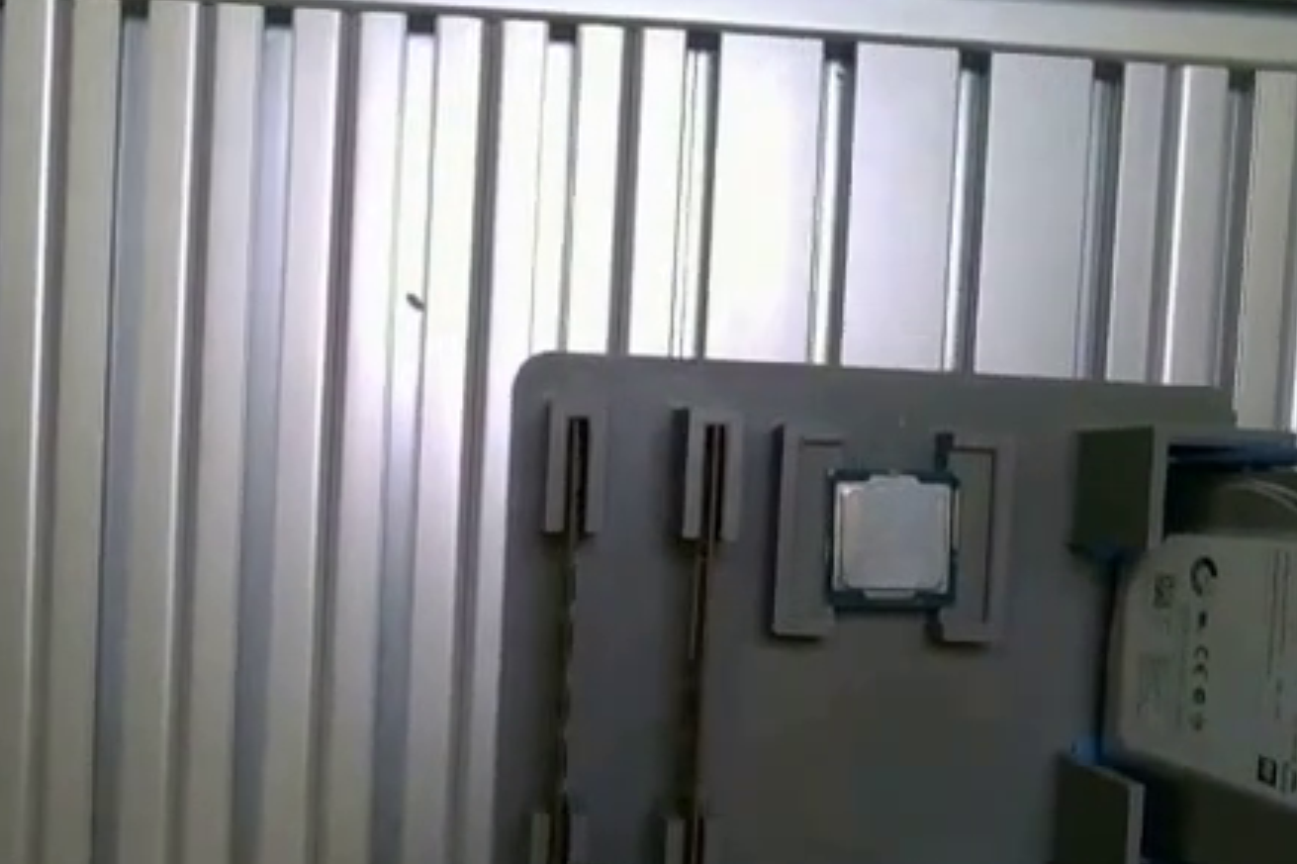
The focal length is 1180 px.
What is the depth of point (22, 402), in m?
0.327
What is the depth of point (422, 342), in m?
0.331
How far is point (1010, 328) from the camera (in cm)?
33.5
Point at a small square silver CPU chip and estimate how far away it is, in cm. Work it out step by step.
Position in the image: (891, 521)
Opposite edges: (891, 473), (891, 607)
Apparent size = 607 − 473 = 134 px
Real size ≈ 3.7 cm
Distance = focal length × real size ÷ apparent size = 1180 × 3.7 ÷ 134 = 32.6 cm
